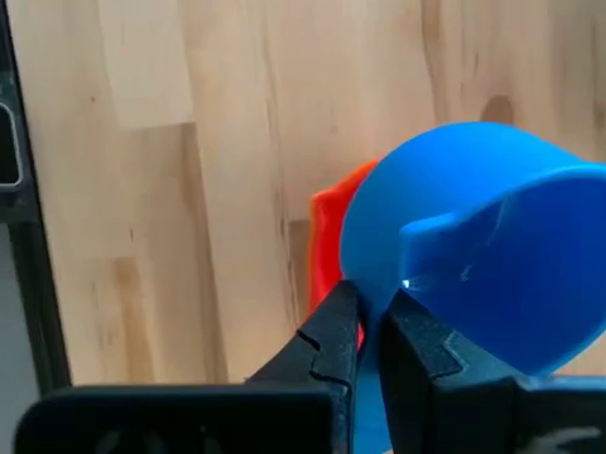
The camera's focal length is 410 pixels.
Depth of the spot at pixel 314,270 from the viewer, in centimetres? around 16.2cm
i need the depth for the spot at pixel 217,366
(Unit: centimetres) around 23.4cm
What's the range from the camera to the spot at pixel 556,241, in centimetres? around 12.2cm
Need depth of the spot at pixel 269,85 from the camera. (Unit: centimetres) around 21.3cm
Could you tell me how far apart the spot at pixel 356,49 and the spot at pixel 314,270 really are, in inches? around 4.6in
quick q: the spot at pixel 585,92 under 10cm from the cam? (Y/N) N
